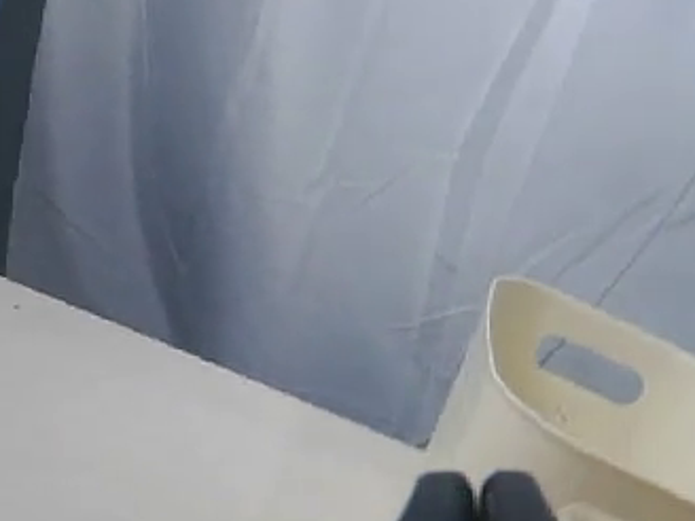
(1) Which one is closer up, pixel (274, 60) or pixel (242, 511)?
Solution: Pixel (242, 511).
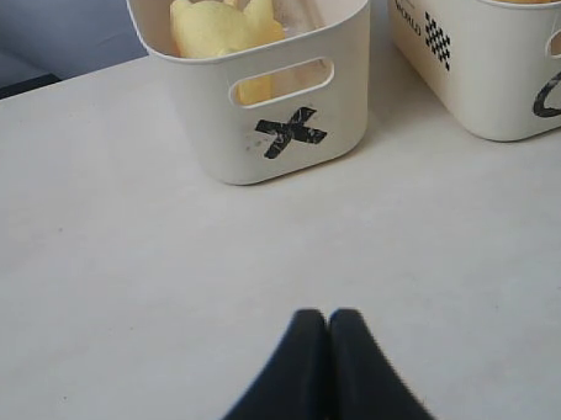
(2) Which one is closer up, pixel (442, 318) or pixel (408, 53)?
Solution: Pixel (442, 318).
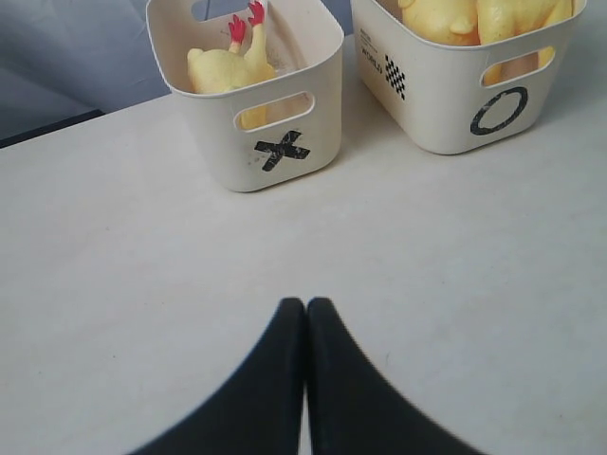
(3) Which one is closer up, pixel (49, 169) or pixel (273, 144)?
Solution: Pixel (273, 144).
